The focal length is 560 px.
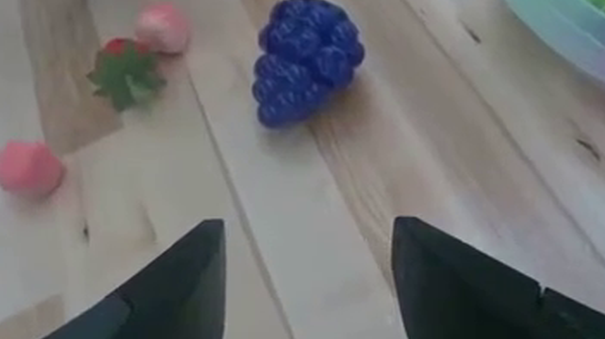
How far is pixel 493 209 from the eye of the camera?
0.243 m

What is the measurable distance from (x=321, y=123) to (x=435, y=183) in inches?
2.41

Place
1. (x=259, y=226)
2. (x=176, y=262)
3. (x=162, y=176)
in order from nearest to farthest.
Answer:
(x=176, y=262) < (x=259, y=226) < (x=162, y=176)

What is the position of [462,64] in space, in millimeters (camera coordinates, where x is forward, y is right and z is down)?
(275, 77, -51)

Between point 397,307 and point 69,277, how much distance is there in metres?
0.153

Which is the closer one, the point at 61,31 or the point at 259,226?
the point at 259,226

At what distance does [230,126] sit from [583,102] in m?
0.164

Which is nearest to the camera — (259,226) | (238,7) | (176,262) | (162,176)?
(176,262)

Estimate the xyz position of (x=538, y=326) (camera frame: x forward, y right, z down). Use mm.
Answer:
(66, 27, 18)

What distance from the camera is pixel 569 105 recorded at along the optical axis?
0.256 meters

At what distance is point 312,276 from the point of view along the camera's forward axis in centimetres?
24.3

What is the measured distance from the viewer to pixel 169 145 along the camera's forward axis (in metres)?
0.286

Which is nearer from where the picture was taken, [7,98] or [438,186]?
[438,186]

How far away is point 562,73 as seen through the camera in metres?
0.264

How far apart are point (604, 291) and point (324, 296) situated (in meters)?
0.106

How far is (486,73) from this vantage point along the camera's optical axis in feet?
0.889

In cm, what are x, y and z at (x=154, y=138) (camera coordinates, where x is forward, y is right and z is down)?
(29.0, -7.9, -1.6)

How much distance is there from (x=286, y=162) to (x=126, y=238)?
86 millimetres

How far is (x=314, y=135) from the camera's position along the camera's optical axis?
273 millimetres

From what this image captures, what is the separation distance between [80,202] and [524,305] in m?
0.253

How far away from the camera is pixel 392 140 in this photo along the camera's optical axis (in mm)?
265

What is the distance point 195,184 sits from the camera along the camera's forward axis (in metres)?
0.273

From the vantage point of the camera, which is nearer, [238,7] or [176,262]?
[176,262]
